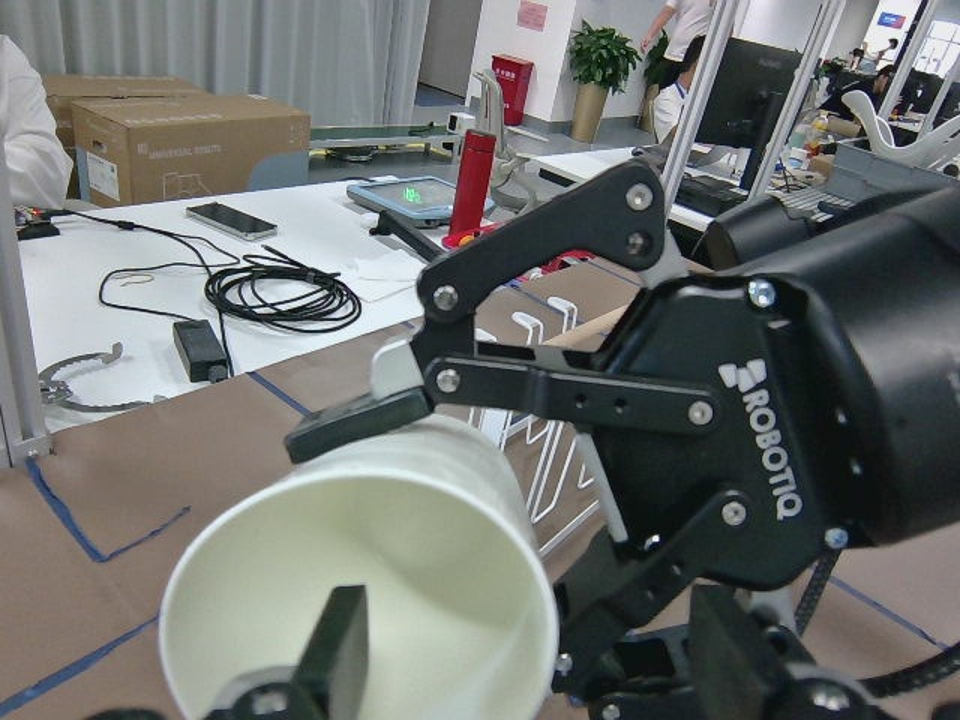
> How far to go forward till I'm level with the white cup seen at (411, 513) in metres? Roughly is fine.
0.03m
> Checking alignment with the white cup seen at (411, 513): does the arm go left or right?
[a] left [b] right
a
